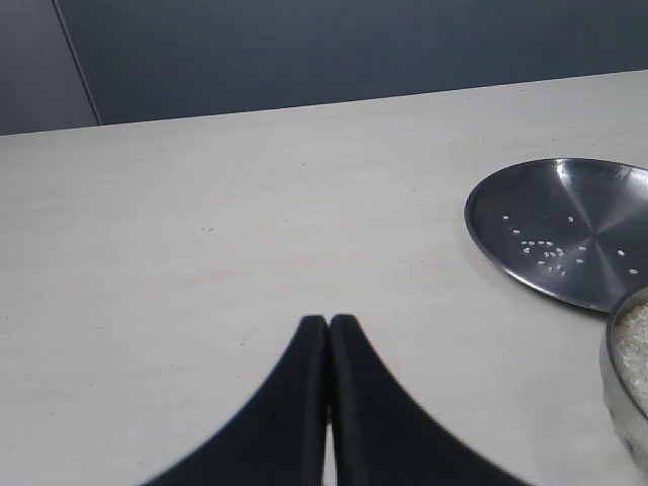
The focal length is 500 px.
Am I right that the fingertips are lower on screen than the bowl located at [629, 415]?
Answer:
No.
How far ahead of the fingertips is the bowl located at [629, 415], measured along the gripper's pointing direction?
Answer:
About 3.2 inches along the axis.
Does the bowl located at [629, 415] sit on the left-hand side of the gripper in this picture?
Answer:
No
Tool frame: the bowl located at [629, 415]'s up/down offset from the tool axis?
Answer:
Jog 3.5 inches down.
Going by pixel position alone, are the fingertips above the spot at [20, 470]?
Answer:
Yes.
